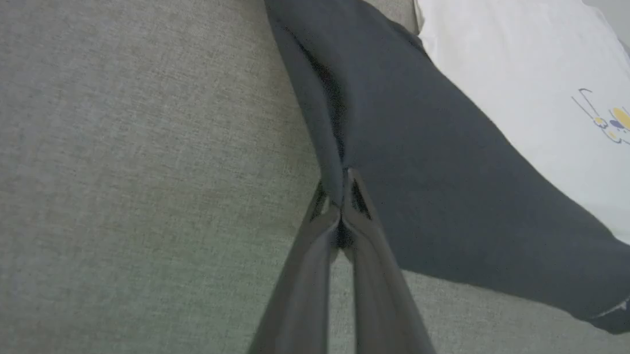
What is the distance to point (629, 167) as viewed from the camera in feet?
0.81

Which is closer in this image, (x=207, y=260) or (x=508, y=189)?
(x=207, y=260)

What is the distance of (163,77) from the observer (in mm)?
139

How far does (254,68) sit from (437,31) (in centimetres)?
14.2

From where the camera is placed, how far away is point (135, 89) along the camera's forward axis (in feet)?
0.44

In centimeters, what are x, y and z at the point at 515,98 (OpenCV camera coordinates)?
(16.5, -6.5, 21.7)

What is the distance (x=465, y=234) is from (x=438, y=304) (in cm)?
4.6

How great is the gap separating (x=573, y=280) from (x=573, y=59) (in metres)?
0.22

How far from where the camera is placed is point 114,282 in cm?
12.4

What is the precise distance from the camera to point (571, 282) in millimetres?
199

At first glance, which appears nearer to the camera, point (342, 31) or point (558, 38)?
point (342, 31)

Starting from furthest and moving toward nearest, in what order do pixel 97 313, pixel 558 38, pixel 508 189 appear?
pixel 558 38, pixel 508 189, pixel 97 313

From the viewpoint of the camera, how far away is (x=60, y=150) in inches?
4.86

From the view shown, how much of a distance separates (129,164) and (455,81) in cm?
21.0

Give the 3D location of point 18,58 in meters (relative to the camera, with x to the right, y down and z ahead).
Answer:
(-0.135, -0.053, 0.123)

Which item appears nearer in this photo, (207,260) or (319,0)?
(207,260)

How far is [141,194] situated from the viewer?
0.428 feet

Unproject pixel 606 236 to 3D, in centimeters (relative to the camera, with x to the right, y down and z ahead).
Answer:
(23.4, 4.9, 20.9)

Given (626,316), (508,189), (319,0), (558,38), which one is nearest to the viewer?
(319,0)

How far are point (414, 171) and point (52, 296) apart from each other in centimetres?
18.4

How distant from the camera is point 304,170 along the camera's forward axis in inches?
5.99

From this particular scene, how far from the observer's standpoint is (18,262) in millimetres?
115

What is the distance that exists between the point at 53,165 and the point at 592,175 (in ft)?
1.22
